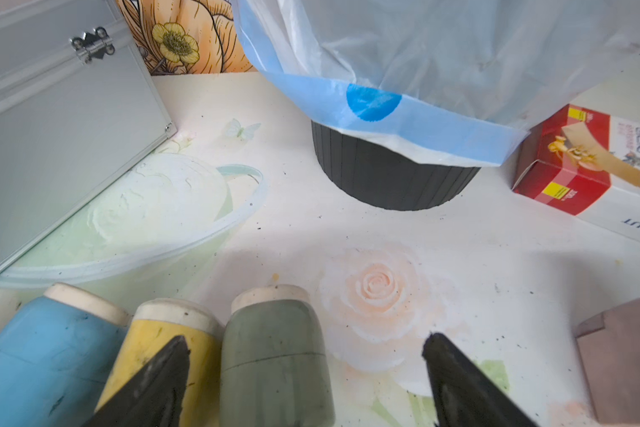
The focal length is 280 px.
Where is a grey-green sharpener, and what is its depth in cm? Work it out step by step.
Location: (274, 363)
Edge pixels: (220, 372), (326, 357)
Span in pixels = sqrt((326 - 220)^2 + (372 - 357)^2) = 107 px
Actual span: about 5.4 cm
Distance = focal length * actual span / span in pixels = 280 * 5.4 / 107 = 14.1 cm
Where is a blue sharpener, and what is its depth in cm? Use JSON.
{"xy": [38, 367], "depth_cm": 14.1}
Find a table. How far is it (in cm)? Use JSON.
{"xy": [299, 217], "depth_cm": 28.5}
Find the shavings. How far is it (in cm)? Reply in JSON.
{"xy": [498, 287], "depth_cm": 23.9}
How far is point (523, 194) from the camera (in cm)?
28.9
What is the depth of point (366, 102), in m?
0.17
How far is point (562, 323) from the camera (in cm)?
22.2
